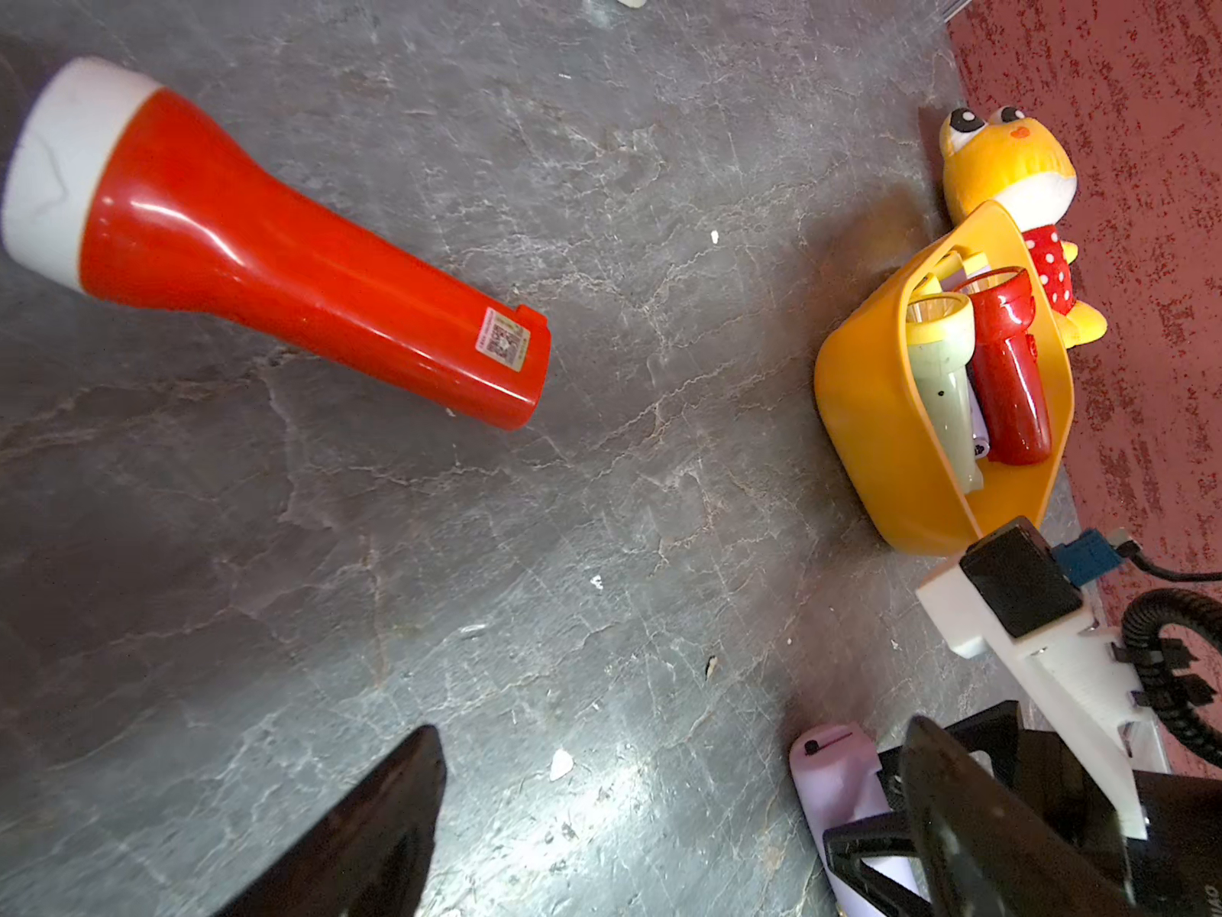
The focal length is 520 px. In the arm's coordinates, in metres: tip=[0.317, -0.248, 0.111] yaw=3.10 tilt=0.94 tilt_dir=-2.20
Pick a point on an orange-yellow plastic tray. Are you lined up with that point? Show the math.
Orange-yellow plastic tray: pixel (926, 517)
Going straight down, the gripper lands at: (494, 684)
Gap right in the picture: about 0.207 m
Gap up in the picture: about 0.066 m
Picture right, in the arm's axes = (cos(yaw), sin(yaw)) = (cos(3.10), sin(3.10)) = (-0.999, 0.042)
Picture up, in the arm's axes = (-sin(yaw), cos(yaw)) = (-0.042, -0.999)
Move = gap right * picture right + gap up * picture up = 0.207 * (-0.999, 0.042) + 0.066 * (-0.042, -0.999) = (-0.210, -0.057) m
Goal = tip + move = (0.317, -0.248) + (-0.210, -0.057) = (0.107, -0.305) m
Length of the move = sqrt((-0.210)^2 + (-0.057)^2) = 0.218 m
Lined up (within 0.02 m)? 0.218 >= 0.02, so no
